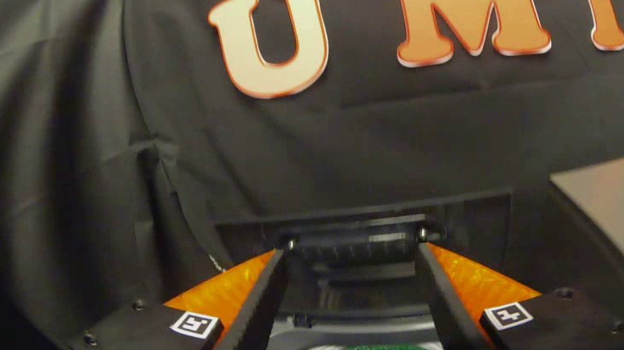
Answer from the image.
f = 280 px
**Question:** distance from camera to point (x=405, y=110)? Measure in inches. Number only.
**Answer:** 21.5

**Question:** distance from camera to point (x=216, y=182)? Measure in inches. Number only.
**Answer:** 31.6

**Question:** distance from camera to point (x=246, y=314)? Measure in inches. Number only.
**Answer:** 3.7

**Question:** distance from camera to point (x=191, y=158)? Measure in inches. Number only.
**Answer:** 29.9

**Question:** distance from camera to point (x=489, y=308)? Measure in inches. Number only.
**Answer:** 3.0

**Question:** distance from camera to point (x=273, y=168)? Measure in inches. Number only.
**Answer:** 28.5

